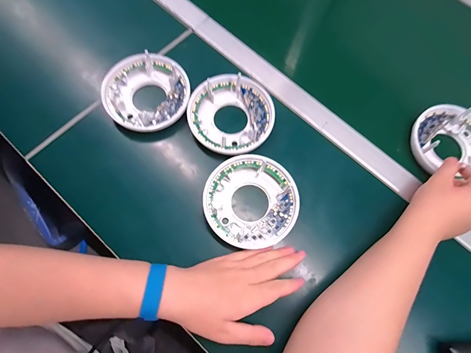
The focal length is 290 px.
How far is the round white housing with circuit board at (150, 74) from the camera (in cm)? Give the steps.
Endpoints: (100, 91), (190, 90)
Real size ~ 14.1 cm
Apparent size = sqrt((190 - 100)**2 + (91 - 90)**2) = 90 px
Depth = focal length * real size / apparent size = 290 * 14.1 / 90 = 45.4 cm
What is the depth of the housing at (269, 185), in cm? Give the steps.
Endpoints: (202, 201), (299, 201)
Real size ~ 13.8 cm
Apparent size = 299 - 202 = 97 px
Depth = focal length * real size / apparent size = 290 * 13.8 / 97 = 41.3 cm
